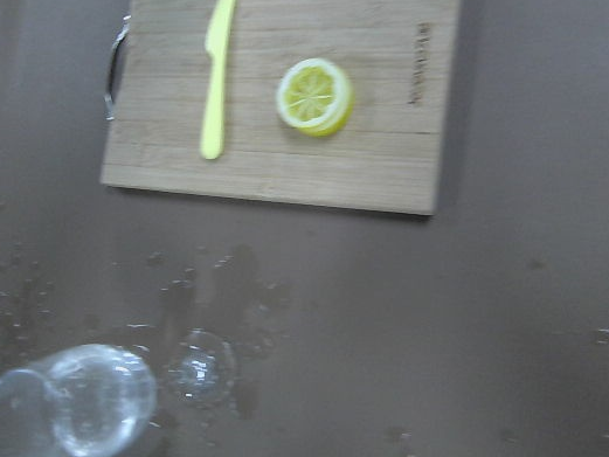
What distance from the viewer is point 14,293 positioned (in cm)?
59.4

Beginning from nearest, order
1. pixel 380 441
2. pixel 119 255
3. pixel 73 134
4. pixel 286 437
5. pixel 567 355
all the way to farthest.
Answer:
pixel 567 355 → pixel 380 441 → pixel 286 437 → pixel 119 255 → pixel 73 134

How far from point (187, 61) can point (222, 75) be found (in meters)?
0.047

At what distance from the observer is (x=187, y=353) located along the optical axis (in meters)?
0.509

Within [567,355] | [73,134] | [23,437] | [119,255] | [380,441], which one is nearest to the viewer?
[23,437]

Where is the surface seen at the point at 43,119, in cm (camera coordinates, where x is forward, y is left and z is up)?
(60.2, 28.8, 12.0)

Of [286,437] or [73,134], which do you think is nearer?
[286,437]

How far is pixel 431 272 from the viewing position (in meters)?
0.434

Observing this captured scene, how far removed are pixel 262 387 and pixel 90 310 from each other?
20.2 centimetres

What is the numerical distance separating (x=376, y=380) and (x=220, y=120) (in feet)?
0.866

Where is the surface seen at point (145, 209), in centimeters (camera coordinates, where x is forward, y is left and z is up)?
(54.1, 15.8, 1.9)

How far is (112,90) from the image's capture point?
569mm

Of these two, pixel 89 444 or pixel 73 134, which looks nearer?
pixel 89 444

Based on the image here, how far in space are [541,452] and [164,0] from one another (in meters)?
0.520

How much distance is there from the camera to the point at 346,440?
0.447m

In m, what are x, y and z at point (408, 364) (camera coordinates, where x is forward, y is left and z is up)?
(0.434, -0.083, -0.109)

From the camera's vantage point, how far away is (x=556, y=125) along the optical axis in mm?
408

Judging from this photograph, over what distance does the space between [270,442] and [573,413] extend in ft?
0.798

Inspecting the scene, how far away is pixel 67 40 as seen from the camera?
600 millimetres

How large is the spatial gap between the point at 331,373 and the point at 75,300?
282 millimetres

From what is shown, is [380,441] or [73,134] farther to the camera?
[73,134]

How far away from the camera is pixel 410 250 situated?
1.447 feet

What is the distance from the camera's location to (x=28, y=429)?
0.332 m
